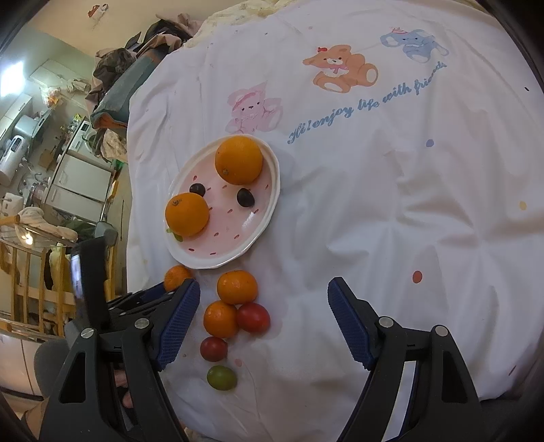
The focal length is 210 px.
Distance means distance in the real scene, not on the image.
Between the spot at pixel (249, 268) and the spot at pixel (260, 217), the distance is 6.1 centimeters.
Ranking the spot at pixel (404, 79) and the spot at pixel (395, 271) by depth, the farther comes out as the spot at pixel (404, 79).
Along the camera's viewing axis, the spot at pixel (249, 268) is 23.7 centimeters out.
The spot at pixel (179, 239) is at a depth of 28.7 centimeters.
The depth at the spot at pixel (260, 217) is 24.8 centimeters.
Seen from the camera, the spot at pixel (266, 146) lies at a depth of 25.3 centimeters.
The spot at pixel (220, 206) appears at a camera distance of 29.2 centimeters.
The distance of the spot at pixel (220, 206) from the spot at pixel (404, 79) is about 32.1 centimeters.
